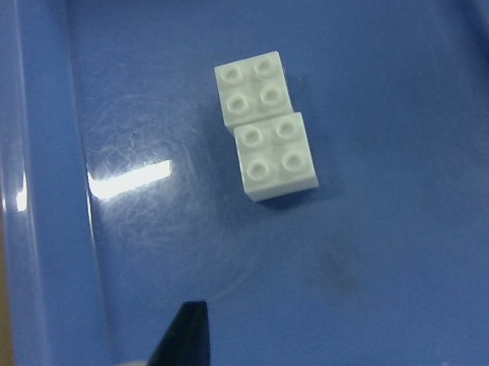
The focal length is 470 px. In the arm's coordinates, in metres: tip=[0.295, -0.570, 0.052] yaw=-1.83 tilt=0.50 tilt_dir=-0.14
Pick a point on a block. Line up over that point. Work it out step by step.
Block: pixel (275, 158)
Where the gripper would land: (350, 314)
Gap right in the image ≈ -0.030 m
Gap up in the image ≈ 0.065 m
Image right, in the arm's axes = (cos(yaw), sin(yaw)) = (cos(-1.83), sin(-1.83)) = (-0.256, -0.967)
Image up, in the arm's axes = (-sin(yaw), cos(yaw)) = (0.967, -0.256)
Move = gap right × image right + gap up × image up = -0.030 × (-0.256, -0.967) + 0.065 × (0.967, -0.256) = (0.071, 0.012) m
Goal = tip + move = (0.295, -0.570) + (0.071, 0.012) = (0.366, -0.558) m
Length of the move = √(0.071² + 0.012²) = 0.072 m
Lined up already (within 0.02 m)? 0.072 ≥ 0.02, so no
